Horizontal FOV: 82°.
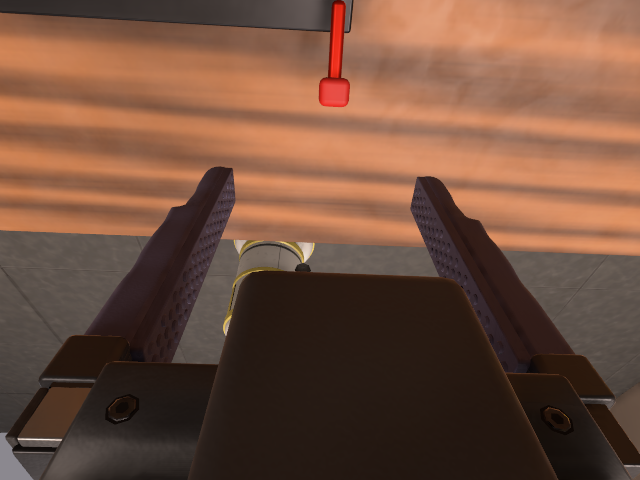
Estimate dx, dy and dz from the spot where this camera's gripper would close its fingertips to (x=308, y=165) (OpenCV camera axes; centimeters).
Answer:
(-1.2, -4.2, 15.6)

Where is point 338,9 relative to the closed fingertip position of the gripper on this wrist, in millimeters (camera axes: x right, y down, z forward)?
(8, -104, 37)

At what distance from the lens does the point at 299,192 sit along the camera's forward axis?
34.3 cm

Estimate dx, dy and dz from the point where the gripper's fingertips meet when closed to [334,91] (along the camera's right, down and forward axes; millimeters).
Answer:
(6, -63, 46)

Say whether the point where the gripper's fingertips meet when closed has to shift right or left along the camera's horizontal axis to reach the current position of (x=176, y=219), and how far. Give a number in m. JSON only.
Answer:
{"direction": "left", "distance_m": 0.049}

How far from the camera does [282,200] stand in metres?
0.350

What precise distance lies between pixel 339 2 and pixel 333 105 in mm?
53

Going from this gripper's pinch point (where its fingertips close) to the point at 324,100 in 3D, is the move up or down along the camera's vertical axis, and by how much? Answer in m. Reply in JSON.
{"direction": "up", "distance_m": 0.058}

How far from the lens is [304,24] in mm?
232

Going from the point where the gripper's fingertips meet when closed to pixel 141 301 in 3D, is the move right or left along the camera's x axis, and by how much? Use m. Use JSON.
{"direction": "left", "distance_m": 0.045}

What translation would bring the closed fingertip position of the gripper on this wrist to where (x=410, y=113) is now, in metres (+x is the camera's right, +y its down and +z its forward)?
(0.069, -0.077, 0.123)

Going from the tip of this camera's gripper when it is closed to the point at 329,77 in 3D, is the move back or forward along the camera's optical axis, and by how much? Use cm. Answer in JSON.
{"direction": "forward", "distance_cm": 4.6}

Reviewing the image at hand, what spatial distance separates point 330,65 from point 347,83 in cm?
1.6

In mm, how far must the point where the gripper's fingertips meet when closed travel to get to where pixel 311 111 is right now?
145

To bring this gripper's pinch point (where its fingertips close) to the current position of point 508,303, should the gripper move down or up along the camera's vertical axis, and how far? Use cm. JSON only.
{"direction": "down", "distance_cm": 4.0}

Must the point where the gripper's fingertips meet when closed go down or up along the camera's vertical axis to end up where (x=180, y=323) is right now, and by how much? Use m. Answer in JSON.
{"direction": "down", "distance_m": 0.046}

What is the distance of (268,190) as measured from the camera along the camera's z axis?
1.122 ft

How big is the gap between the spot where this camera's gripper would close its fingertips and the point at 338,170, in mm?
165

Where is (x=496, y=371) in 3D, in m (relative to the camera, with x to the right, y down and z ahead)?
(0.019, 0.014, 0.039)
